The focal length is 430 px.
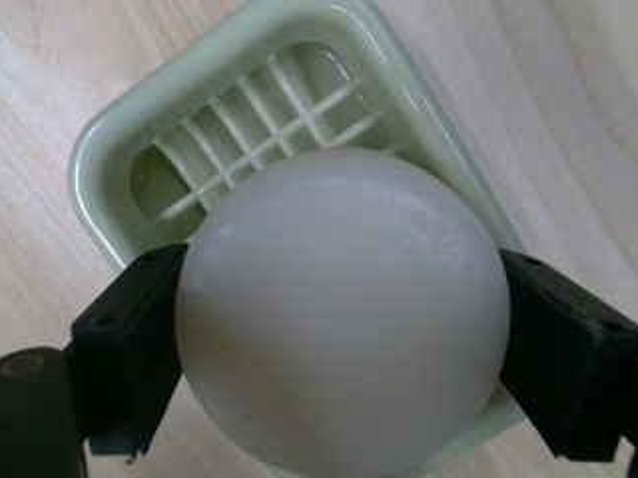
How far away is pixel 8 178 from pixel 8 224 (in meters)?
0.014

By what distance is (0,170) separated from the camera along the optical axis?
12.6cm

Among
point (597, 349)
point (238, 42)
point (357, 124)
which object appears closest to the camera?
point (597, 349)

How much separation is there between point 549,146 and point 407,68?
0.212 ft

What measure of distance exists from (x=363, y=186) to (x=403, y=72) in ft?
0.112

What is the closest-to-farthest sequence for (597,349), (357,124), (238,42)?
1. (597,349)
2. (238,42)
3. (357,124)

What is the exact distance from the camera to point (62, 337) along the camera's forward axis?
0.137 metres

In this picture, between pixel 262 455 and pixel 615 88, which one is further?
pixel 615 88

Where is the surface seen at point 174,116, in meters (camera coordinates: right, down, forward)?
(-0.034, -0.029, 0.100)

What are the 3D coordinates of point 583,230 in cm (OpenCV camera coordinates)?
(8.2, -0.3, 13.9)

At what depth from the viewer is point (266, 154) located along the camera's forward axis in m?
0.116

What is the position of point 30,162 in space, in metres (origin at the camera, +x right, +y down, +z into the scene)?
(-0.088, -0.024, 0.126)

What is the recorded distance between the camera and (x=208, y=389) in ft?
0.257

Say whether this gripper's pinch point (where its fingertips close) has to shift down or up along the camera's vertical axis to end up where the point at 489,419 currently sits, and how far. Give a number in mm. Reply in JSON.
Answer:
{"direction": "down", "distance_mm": 40}

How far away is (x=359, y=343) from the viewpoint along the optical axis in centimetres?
7.6

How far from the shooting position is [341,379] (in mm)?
77

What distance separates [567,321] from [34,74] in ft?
0.481

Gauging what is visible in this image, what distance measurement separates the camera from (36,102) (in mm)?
123

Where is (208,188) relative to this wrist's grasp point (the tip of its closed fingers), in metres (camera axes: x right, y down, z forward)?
(-0.031, -0.020, 0.003)

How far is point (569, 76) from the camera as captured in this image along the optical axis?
0.423 feet

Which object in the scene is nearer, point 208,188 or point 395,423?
point 395,423

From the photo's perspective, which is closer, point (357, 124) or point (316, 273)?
point (316, 273)

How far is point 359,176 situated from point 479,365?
0.040 metres

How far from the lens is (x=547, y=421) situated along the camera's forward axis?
0.076 m

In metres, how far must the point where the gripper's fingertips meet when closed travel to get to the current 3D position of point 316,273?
0.039

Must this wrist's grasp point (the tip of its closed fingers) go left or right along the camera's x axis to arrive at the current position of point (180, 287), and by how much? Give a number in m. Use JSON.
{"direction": "left", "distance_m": 0.027}

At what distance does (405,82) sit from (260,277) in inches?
2.08
